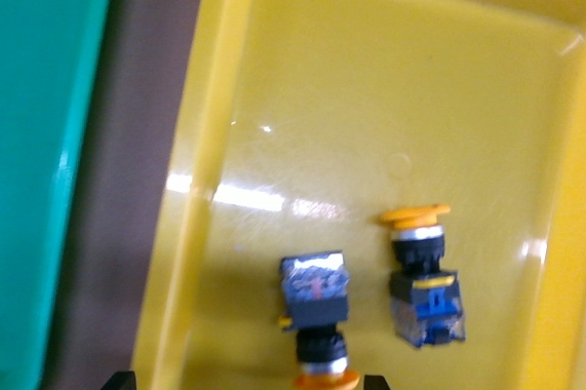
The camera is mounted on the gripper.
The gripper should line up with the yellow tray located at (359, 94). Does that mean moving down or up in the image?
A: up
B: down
A
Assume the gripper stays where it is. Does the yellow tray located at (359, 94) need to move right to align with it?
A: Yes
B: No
B
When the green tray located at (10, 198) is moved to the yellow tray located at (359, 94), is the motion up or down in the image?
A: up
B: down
A
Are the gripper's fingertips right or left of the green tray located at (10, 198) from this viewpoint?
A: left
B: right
B
